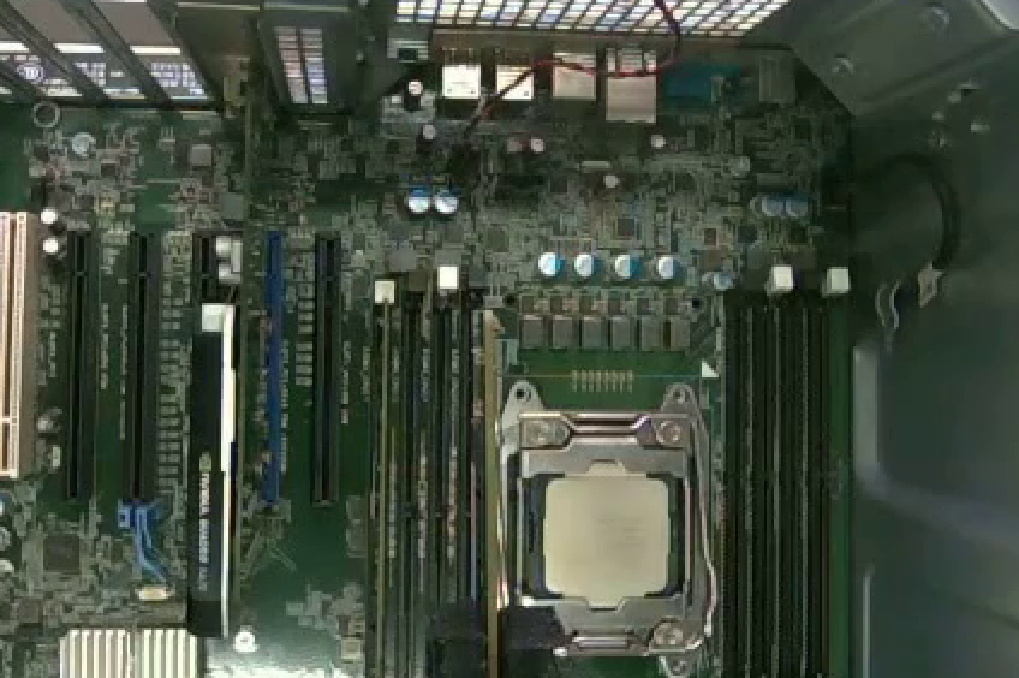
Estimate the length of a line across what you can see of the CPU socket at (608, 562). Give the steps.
Physical size ~ 8.2 cm
Opposite edges: (603, 411), (612, 652)
Size in the image = sqrt((612 - 603)**2 + (652 - 411)**2) = 241 px
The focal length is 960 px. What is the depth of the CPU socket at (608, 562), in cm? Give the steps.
Distance = focal length * physical size / size in the image = 960 * 8.2 / 241 = 32.7 cm
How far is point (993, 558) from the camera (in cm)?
26.6
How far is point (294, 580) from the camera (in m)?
0.321
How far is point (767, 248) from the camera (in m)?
0.339
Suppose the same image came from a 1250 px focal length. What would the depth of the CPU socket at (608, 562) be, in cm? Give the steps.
Distance = focal length * physical size / size in the image = 1250 * 8.2 / 241 = 42.5 cm
